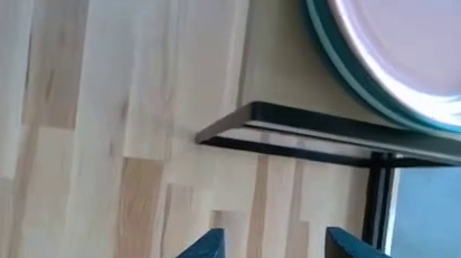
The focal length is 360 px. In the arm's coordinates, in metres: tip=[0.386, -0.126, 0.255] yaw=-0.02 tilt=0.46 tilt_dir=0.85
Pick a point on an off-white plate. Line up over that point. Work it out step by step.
Off-white plate: at (459, 41)
Where the gripper would land: (173, 197)
Gap right in the picture ≈ 0.158 m
Gap up in the picture ≈ 0.106 m
Picture right, in the arm's axes = (cos(yaw), sin(yaw)) = (cos(-0.02), sin(-0.02)) = (1.000, -0.020)
Picture up, in the arm's axes = (-sin(yaw), cos(yaw)) = (0.020, 1.000)
Move = gap right × picture right + gap up × picture up = 0.158 × (1.000, -0.020) + 0.106 × (0.020, 1.000) = (0.160, 0.103) m
New position = tip + move = (0.386, -0.126) + (0.160, 0.103) = (0.546, -0.023) m
Distance to move = √(0.160² + 0.103²) = 0.190 m
Lined up already (within 0.02 m)? 0.190 ≥ 0.02, so no
